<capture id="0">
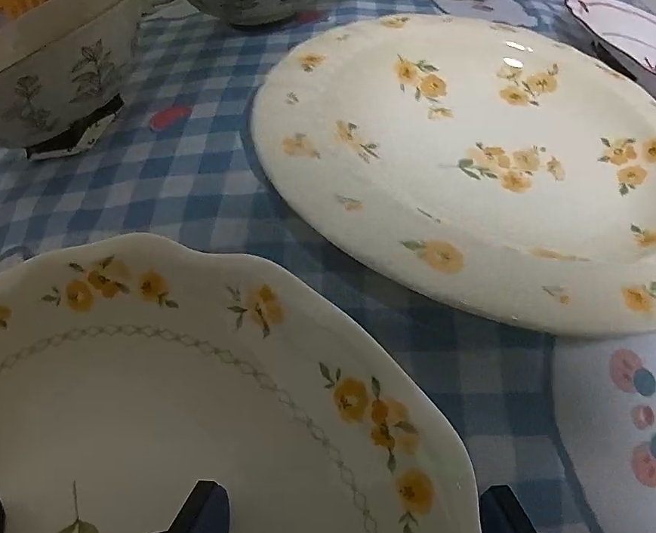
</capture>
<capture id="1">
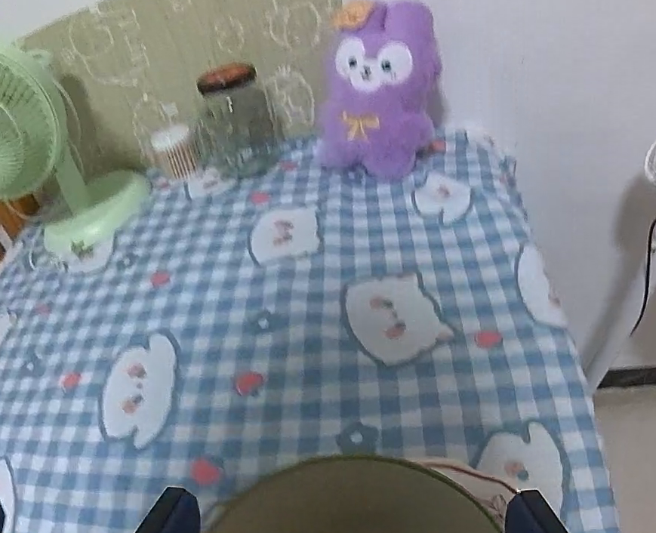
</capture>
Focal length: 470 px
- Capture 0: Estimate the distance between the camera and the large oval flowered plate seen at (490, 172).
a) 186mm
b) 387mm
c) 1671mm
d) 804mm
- a
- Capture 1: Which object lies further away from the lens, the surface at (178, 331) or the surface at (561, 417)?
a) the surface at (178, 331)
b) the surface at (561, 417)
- a
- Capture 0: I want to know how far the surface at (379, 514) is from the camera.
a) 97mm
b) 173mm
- a
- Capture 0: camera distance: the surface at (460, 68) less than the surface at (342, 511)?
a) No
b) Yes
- a
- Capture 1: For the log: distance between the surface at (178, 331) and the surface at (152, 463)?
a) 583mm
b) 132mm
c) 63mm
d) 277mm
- b
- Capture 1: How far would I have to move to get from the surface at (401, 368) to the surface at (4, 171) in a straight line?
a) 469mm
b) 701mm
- a
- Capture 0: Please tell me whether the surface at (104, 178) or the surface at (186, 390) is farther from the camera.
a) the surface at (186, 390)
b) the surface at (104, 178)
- b
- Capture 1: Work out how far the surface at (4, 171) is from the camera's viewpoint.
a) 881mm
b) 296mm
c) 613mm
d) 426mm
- d
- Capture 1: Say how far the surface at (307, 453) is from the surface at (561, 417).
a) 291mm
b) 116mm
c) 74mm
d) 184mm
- d
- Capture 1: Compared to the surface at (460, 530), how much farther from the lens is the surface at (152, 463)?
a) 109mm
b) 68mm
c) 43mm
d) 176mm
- d
